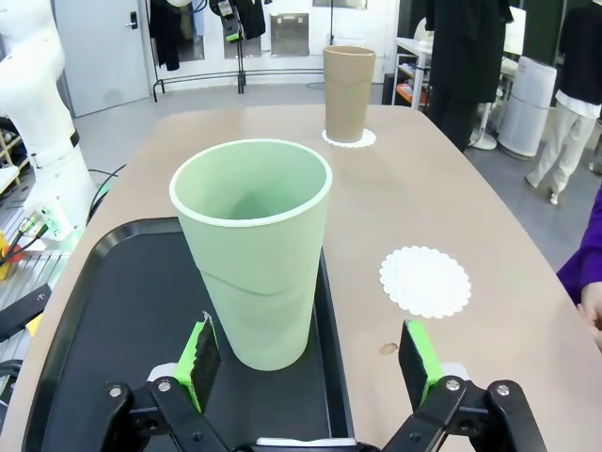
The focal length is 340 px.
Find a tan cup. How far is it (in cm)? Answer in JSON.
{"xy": [348, 65], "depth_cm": 47.5}
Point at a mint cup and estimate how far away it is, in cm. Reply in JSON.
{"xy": [249, 198], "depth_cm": 22.9}
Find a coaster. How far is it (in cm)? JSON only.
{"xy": [423, 280], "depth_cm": 33.0}
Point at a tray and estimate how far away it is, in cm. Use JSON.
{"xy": [138, 297], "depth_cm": 30.6}
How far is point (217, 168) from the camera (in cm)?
20.4
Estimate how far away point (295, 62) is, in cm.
347.2
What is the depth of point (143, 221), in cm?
37.9
